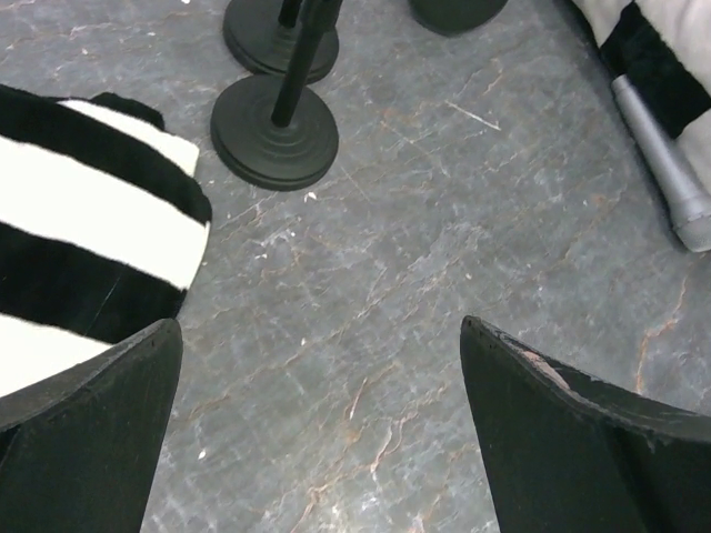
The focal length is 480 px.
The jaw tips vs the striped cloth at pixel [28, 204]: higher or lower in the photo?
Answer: Lower.
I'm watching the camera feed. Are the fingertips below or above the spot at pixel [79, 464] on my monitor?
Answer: Above.
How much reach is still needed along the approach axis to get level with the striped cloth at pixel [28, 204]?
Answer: Roughly 14.5 centimetres.
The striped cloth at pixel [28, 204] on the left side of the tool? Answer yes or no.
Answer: Yes.
